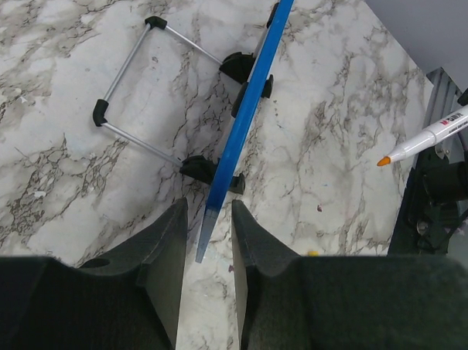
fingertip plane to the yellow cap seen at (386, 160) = 16 mm.
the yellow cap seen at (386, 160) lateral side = Right.
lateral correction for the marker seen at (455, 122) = Right 127 mm.
